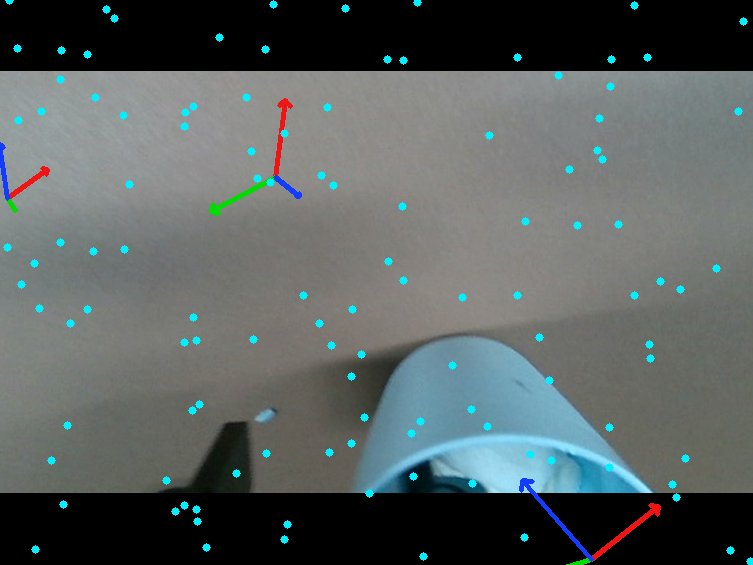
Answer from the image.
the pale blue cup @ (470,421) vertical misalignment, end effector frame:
0.024 m up
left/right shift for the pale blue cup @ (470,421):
0.036 m to the right
